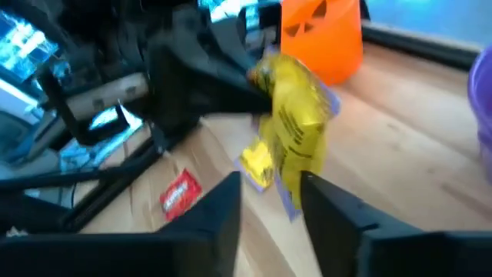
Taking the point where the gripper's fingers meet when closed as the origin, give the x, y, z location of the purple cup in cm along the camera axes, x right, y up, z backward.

(15.1, 4.9, -6.9)

